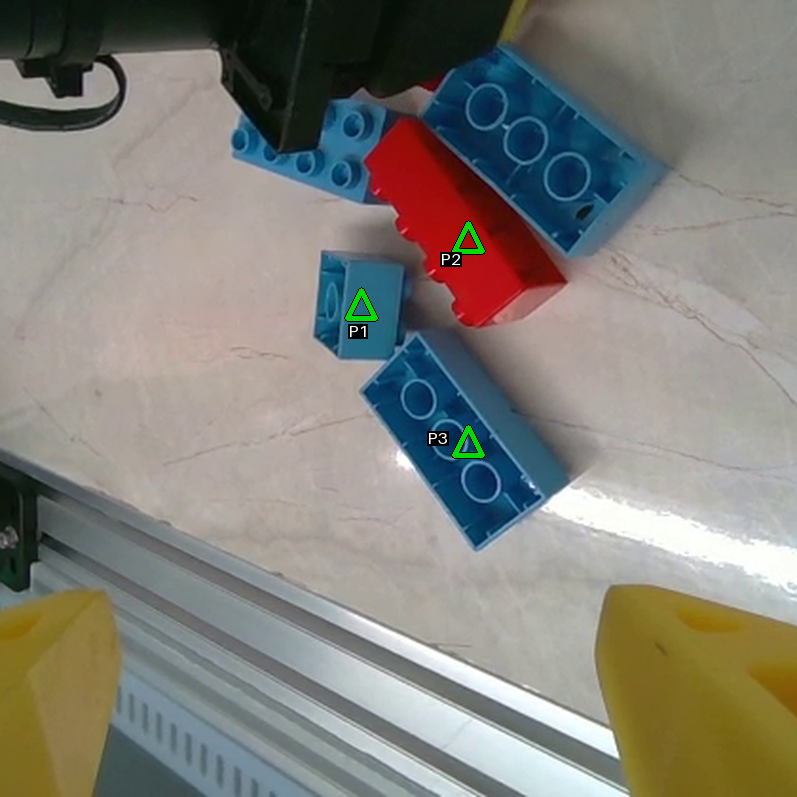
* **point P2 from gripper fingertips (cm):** 13.8
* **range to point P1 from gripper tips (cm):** 15.1
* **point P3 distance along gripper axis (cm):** 12.2
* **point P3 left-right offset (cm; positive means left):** -3.6
